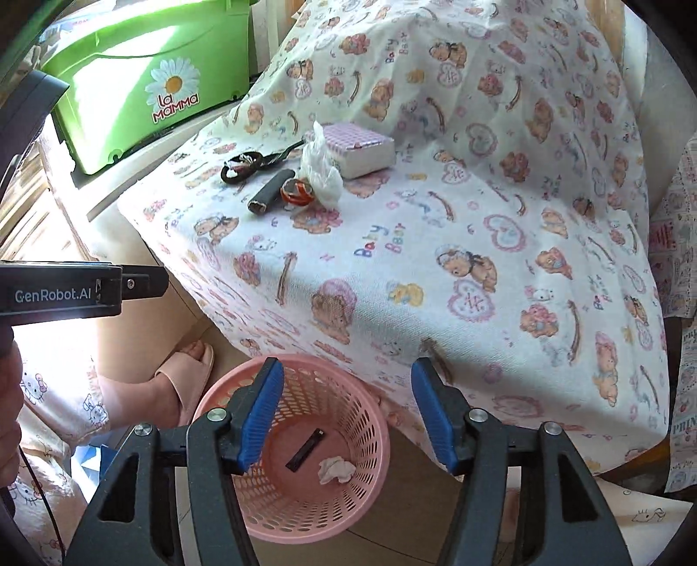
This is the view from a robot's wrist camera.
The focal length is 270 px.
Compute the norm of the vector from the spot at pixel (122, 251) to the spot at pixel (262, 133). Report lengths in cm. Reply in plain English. The spot at pixel (122, 251) and the spot at pixel (262, 133) are 29.4 cm apart.
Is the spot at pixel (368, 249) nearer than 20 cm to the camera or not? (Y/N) Y
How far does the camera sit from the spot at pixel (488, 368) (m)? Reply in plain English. The spot at pixel (488, 368) sits 0.106 m from the camera.
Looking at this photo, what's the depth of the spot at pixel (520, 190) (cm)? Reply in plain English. The range from the camera to the spot at pixel (520, 190) is 20.5 cm.
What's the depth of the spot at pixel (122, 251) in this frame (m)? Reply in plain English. The spot at pixel (122, 251) sits 0.316 m from the camera.
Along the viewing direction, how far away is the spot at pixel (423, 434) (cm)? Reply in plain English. The camera sees the spot at pixel (423, 434) at a depth of 28.6 cm.
